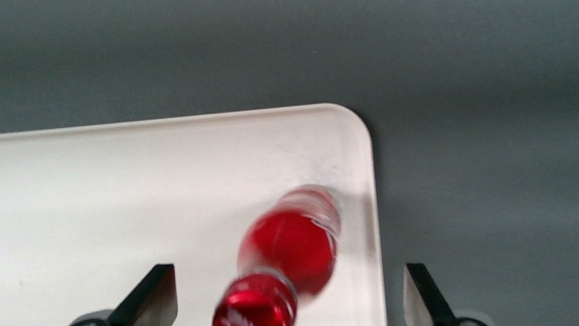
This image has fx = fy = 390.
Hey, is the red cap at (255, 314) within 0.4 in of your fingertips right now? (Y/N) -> N
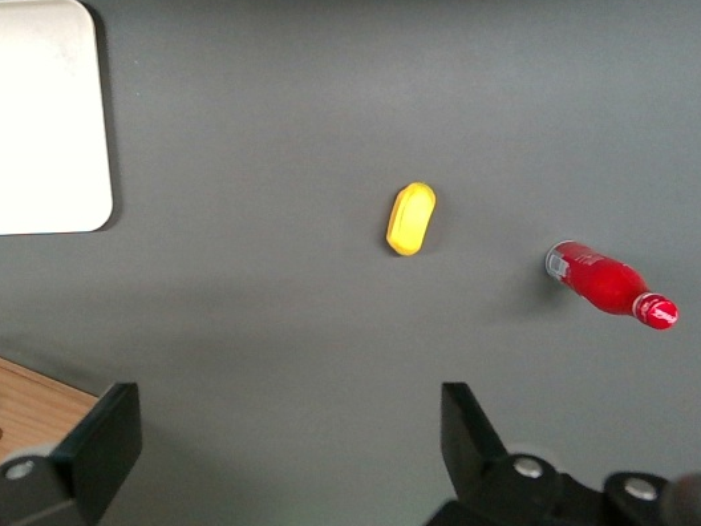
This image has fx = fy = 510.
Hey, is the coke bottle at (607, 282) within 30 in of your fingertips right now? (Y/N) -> Y
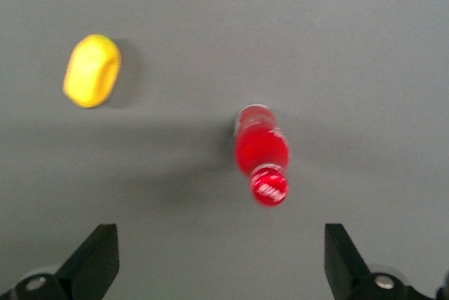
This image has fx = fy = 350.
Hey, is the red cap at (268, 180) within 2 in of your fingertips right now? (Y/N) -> N
